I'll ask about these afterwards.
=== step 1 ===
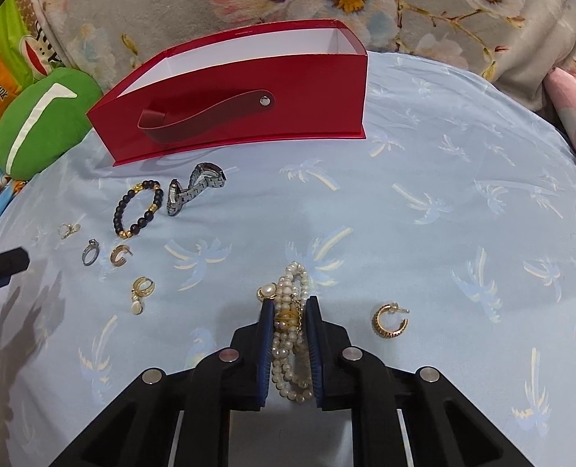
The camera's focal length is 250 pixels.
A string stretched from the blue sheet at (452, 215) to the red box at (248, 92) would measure 20.4 centimetres.
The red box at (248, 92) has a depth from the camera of 20.8 centimetres.
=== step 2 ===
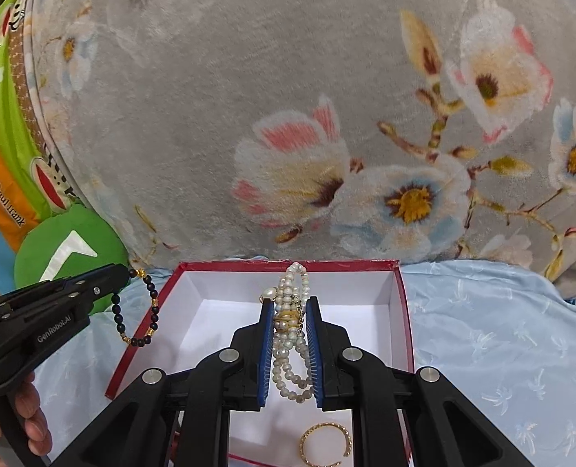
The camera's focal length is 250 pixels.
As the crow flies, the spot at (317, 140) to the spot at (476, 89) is 21.3 centimetres.
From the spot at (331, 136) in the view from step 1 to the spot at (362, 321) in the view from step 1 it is 19.4 centimetres.
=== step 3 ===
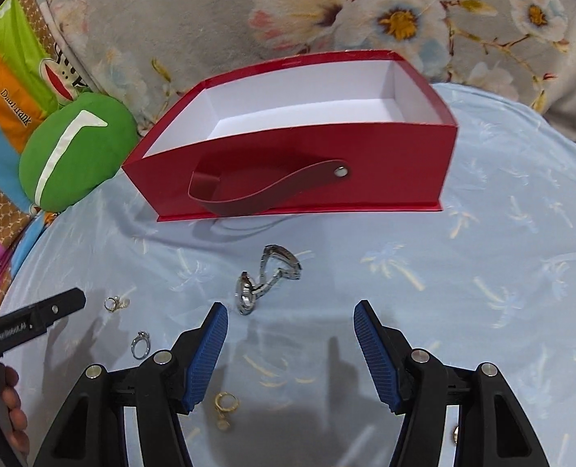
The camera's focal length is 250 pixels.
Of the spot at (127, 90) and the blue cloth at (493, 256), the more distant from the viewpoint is the spot at (127, 90).
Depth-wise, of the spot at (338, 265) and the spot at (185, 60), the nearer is the spot at (338, 265).
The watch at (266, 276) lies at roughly 19.9 centimetres from the camera.
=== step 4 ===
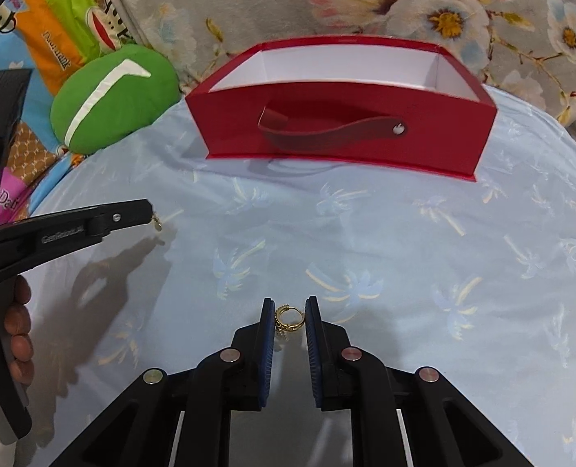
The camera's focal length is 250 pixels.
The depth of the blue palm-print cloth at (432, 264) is 15.9 centimetres.
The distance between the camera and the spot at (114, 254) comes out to 20.9 centimetres.
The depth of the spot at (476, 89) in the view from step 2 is 19.5 centimetres.
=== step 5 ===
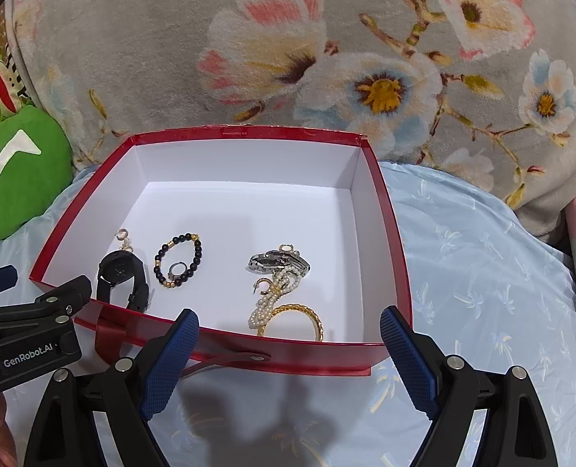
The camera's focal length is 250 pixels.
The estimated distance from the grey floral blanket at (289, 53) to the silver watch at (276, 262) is 26.6 centimetres.
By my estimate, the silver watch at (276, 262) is 25.4 centimetres from the camera.
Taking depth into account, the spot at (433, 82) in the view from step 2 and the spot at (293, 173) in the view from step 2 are 21.4 centimetres apart.
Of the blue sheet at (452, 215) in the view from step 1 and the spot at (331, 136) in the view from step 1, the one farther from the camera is the spot at (331, 136) in the view from step 1.
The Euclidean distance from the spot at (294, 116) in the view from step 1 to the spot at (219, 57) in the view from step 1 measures 28.1 centimetres.
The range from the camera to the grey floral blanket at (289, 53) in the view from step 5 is 26.8 centimetres.
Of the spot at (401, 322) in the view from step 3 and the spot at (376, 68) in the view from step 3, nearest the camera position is the spot at (401, 322) in the view from step 3.
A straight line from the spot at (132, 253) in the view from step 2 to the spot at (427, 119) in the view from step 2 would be 66.6 centimetres long.
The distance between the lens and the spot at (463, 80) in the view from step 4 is 21.9 centimetres.
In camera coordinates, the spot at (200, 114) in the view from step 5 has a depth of 36.0 centimetres.
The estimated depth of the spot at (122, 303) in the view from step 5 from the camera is 22.6 centimetres.
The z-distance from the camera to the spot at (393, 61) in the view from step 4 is 32.9 centimetres.
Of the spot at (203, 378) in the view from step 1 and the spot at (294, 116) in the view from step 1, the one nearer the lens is the spot at (203, 378) in the view from step 1.
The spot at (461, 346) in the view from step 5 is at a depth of 21.0 centimetres.
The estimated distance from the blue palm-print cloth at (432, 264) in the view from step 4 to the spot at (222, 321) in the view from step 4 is 15.0 centimetres.
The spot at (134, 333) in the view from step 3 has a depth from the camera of 17.9 centimetres.
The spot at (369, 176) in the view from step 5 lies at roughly 26.1 centimetres from the camera.
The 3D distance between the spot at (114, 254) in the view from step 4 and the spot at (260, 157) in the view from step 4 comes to 19.1 centimetres.
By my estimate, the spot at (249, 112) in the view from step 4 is 24.1 centimetres from the camera.
